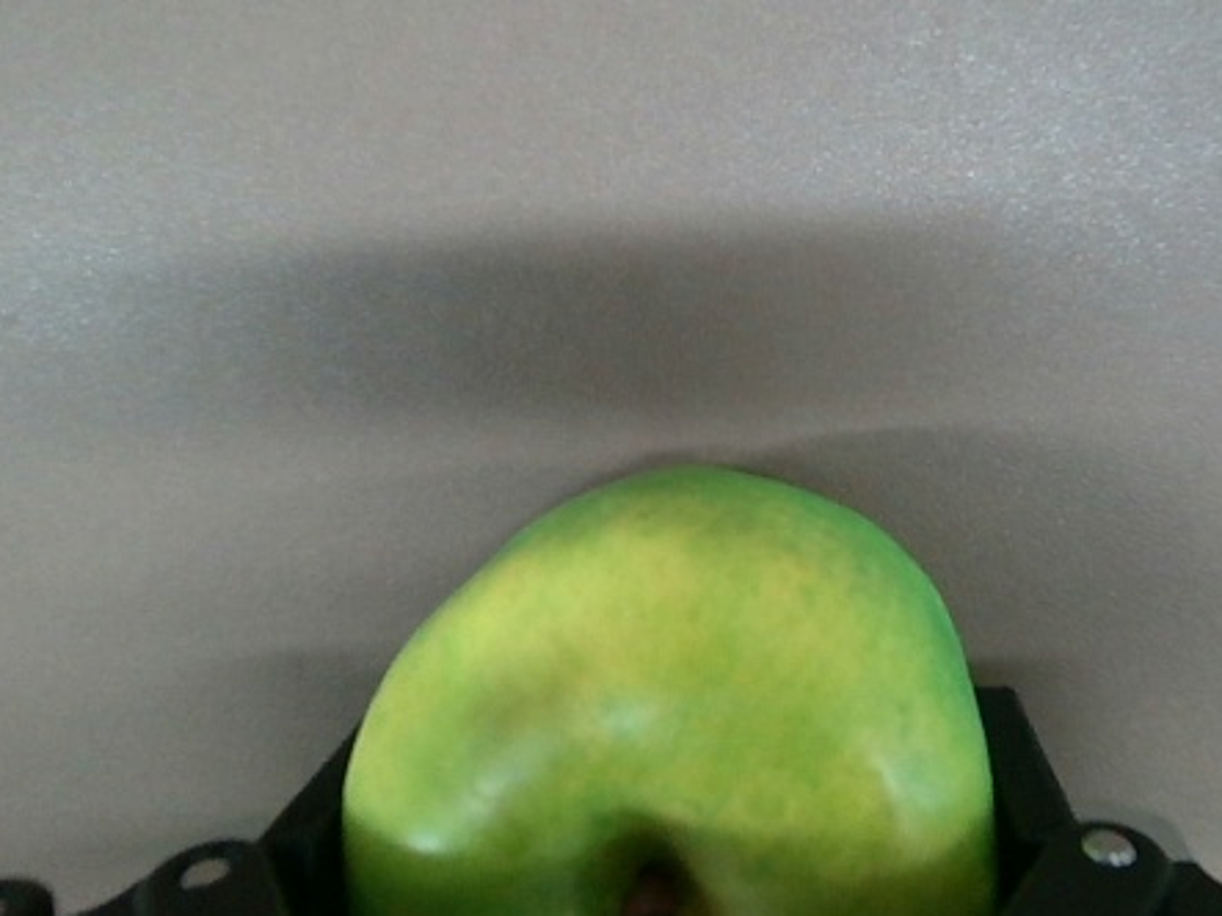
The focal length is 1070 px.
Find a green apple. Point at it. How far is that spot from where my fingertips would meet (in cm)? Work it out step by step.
Where the fingertips would meet: pixel (697, 724), depth: about 16.4 cm
Green apple: pixel (671, 757), depth: about 11.1 cm
Ahead = object depth - fingertip depth = 11.1 - 16.4 = -5.3 cm
Right of the fingertips: about 0.1 cm
Down from the fingertips: about -1.6 cm
Straight-line distance = sqrt(ahead^2 + right^2 + down^2) = sqrt((-5.3)^2 + 0.1^2 + (-1.6)^2) = 5.5 cm
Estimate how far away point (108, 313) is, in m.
0.172
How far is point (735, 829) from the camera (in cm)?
11.0
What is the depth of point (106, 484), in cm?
17.5
